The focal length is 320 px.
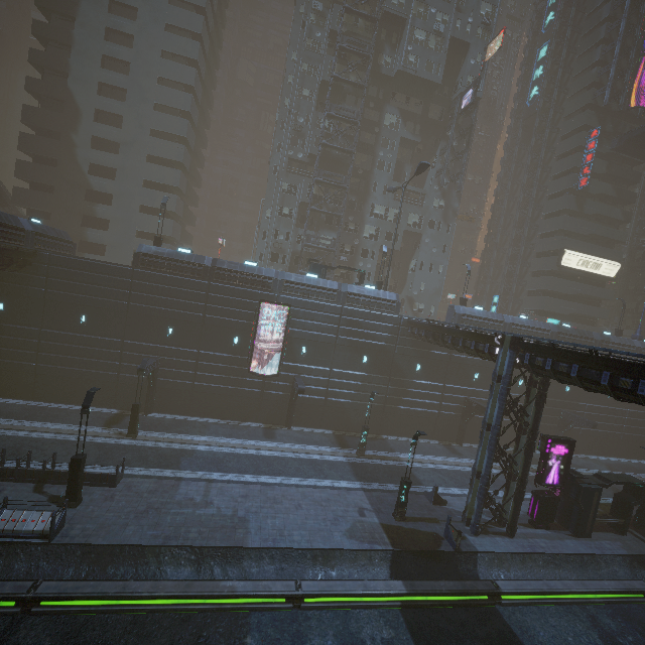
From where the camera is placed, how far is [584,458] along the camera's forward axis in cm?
3606

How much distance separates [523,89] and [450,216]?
35906mm

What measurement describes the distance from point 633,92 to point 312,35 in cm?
4725

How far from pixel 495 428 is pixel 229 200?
69059mm

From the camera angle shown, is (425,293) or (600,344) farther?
(425,293)

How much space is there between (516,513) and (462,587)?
6.43m

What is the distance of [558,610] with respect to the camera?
1611 cm

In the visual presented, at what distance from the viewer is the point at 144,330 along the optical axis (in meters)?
27.2

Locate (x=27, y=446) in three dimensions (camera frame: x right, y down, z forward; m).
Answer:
(-18.14, 7.66, 19.84)

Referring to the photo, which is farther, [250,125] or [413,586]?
[250,125]

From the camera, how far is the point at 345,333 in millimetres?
30281

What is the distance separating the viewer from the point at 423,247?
46125 millimetres

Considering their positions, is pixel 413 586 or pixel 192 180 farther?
pixel 192 180

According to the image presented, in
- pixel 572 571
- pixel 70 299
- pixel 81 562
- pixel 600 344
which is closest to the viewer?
pixel 81 562

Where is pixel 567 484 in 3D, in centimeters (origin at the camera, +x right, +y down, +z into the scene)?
(1621, 1068, 2130)

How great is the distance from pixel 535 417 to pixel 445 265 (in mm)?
31617

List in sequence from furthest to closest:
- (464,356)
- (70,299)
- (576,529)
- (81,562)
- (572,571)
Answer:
(464,356) → (70,299) → (576,529) → (572,571) → (81,562)

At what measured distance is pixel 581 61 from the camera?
48.4 meters

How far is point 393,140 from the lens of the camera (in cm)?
4391

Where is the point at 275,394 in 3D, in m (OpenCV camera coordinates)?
(-4.30, 6.61, 29.58)

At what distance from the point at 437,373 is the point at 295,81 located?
42203 mm

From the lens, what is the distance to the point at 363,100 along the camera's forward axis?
40.0 m

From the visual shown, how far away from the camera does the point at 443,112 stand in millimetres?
44875
